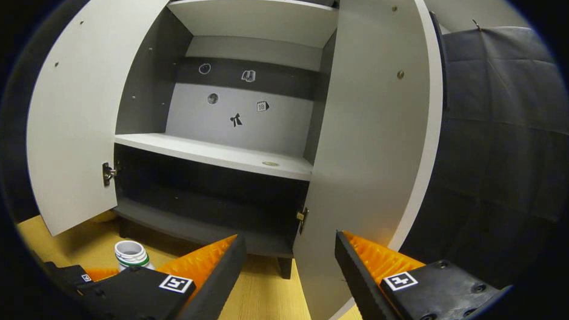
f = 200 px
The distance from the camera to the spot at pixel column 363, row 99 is 7.7in.
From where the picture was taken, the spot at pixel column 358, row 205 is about 7.0in away.
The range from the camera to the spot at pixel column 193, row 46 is 20.6in.
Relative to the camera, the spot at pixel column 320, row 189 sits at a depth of 12.0in.
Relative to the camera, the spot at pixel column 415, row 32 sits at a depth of 3.7in.
